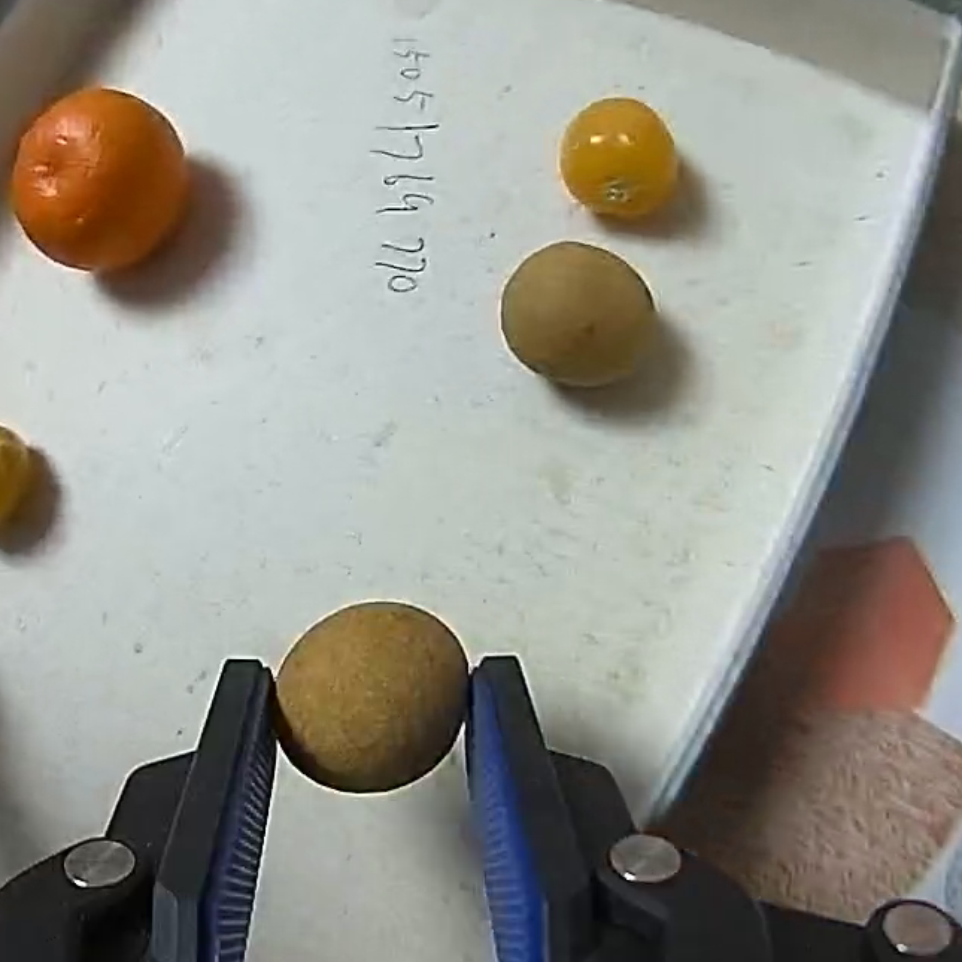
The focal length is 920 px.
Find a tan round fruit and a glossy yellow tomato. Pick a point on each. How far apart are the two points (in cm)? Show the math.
Tan round fruit: pixel (375, 682), depth ≈ 10.9 cm
Glossy yellow tomato: pixel (615, 143), depth ≈ 14.9 cm
Offset across the image ≈ 9.2 cm
Depth offset = 14.9 − 10.9 = 4.0 cm
Distance = √(offset across the image² + depth offset²) = √(9.2² + 4.0²) = 10.0 cm
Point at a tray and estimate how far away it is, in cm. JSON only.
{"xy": [293, 419], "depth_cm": 17.6}
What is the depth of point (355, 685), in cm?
10.9
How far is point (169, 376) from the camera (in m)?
0.19
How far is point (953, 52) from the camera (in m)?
0.12
